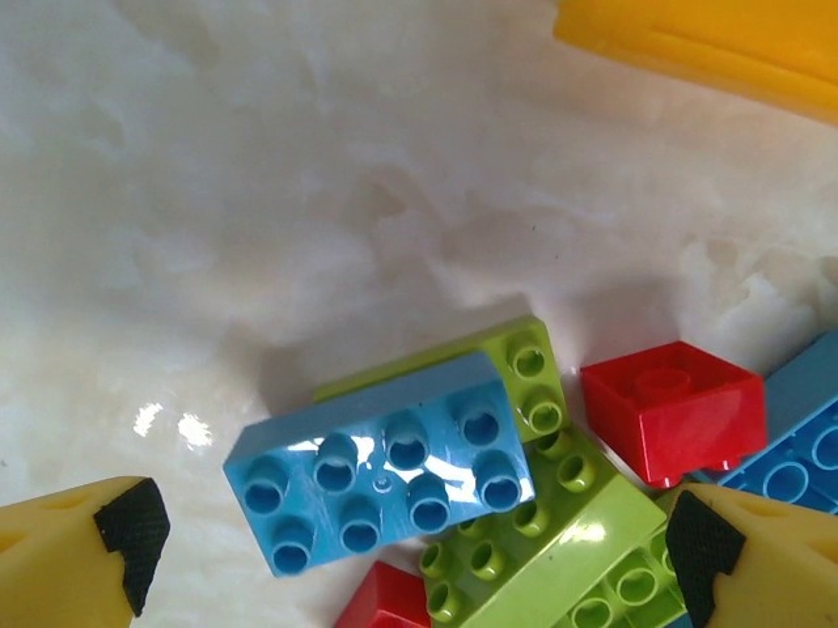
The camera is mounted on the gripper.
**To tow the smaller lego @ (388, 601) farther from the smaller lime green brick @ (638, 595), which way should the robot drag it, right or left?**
Left.

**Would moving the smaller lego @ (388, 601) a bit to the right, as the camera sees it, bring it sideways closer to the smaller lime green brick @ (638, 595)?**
Yes.

